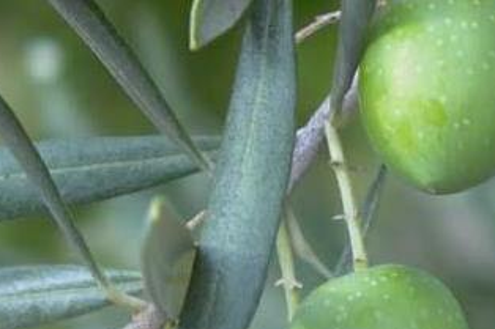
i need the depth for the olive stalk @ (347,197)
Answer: 0.305 meters
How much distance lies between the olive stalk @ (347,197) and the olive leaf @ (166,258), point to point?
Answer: 0.029 meters
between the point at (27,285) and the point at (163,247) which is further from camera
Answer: the point at (27,285)
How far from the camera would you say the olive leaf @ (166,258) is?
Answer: 0.288 meters
